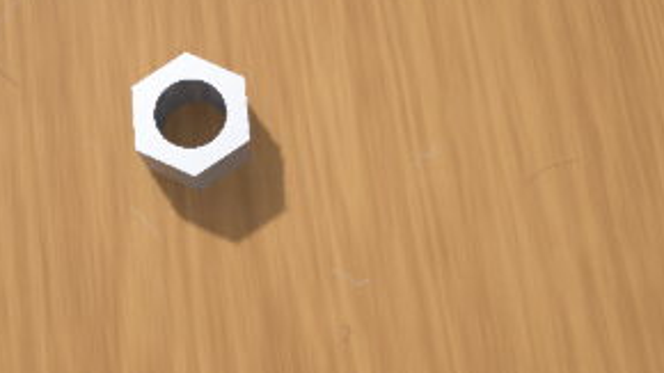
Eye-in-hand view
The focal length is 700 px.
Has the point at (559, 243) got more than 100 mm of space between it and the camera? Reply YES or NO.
YES.
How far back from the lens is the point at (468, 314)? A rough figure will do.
165 mm.
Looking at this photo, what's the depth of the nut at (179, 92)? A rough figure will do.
168 mm.
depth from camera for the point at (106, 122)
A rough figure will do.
172 mm.
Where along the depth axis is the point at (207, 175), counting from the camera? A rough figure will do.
161 mm.
